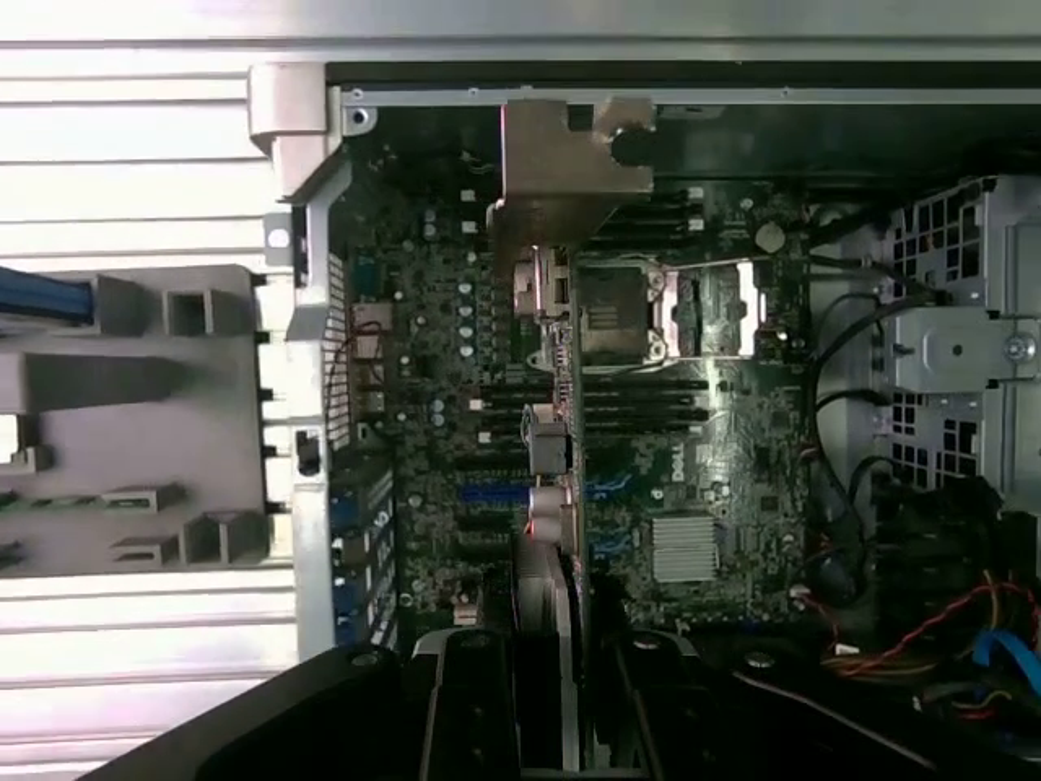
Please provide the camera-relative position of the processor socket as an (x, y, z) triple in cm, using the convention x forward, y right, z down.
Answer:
42.9, 7.2, -5.3
